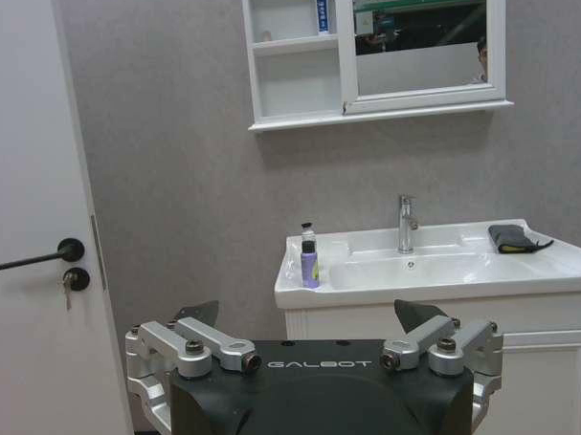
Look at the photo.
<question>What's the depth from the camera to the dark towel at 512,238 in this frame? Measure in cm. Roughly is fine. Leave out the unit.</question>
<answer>113</answer>
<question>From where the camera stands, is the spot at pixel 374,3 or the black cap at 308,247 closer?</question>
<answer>black cap at 308,247</answer>
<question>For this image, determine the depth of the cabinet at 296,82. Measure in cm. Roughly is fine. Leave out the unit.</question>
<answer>124</answer>
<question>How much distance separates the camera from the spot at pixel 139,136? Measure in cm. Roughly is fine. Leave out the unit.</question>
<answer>130</answer>
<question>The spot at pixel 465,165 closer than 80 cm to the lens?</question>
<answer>No</answer>
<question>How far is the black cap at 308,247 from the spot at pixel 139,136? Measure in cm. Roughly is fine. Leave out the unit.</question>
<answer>76</answer>
